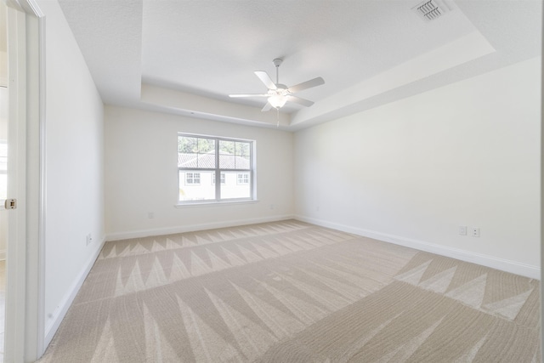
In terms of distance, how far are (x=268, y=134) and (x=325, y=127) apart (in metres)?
1.42

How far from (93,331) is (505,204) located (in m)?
4.21

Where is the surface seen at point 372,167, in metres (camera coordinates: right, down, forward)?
(1.84, -0.26, 4.00)

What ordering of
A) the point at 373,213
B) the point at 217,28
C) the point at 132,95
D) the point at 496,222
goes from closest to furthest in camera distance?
the point at 217,28 < the point at 496,222 < the point at 132,95 < the point at 373,213

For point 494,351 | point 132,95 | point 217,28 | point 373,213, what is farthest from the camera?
point 373,213

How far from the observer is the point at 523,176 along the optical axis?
8.07 feet

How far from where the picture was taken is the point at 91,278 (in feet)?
7.70

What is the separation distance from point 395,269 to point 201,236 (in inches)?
124

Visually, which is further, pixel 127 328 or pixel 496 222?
pixel 496 222

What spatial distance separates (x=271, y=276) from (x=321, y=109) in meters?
3.28

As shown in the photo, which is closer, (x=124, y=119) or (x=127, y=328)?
(x=127, y=328)

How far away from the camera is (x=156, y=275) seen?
243 cm

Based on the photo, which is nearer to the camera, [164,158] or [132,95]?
[132,95]

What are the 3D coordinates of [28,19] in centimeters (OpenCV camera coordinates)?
(-145, -97, 131)

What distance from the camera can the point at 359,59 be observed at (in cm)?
285

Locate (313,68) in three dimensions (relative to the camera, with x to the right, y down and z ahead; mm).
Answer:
(572, -1569, 3045)

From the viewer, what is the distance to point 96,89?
121 inches

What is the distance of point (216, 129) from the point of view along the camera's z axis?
188 inches

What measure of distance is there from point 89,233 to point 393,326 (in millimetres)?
3287

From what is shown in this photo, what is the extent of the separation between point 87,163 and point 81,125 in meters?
0.48

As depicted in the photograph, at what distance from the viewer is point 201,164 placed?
4758 millimetres

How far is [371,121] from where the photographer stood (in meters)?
3.97

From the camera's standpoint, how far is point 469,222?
2873 millimetres
